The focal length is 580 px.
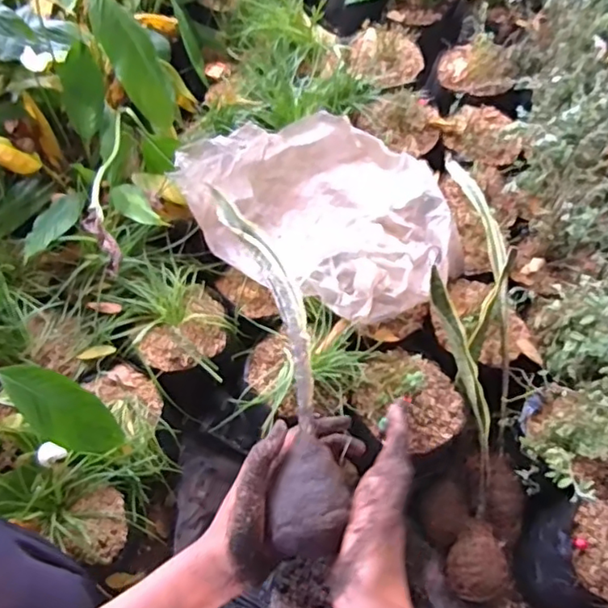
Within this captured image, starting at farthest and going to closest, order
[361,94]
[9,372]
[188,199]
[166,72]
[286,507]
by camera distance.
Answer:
[361,94], [166,72], [188,199], [9,372], [286,507]

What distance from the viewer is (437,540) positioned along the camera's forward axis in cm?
84.9

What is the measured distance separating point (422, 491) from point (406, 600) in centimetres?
53.9

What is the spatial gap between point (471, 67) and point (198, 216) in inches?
26.76

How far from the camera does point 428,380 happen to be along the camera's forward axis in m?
0.808

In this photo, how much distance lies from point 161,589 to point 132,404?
407mm

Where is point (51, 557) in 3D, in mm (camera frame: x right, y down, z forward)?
(-207, 208, 445)

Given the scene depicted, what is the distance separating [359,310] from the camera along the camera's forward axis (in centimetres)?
79.6

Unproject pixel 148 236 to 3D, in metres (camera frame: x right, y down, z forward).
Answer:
(-0.233, -0.098, 0.865)

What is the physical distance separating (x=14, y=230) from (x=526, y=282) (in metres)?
0.794

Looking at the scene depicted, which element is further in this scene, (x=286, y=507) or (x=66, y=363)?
(x=66, y=363)

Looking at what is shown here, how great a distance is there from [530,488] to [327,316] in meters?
0.366

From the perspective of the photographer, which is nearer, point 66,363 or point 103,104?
point 66,363

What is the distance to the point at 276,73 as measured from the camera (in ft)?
3.619

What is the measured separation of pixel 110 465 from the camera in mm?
692

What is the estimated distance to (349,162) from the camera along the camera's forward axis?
3.171 ft

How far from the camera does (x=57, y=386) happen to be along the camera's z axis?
1.941 feet

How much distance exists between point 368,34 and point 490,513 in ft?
3.074

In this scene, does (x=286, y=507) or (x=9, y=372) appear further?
(x=9, y=372)

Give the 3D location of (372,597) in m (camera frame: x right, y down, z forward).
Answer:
(0.042, 0.183, 0.352)

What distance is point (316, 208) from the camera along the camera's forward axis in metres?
0.931

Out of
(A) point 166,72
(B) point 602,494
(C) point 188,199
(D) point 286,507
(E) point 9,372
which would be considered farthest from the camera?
(A) point 166,72

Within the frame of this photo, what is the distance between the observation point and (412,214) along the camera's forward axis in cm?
91.0
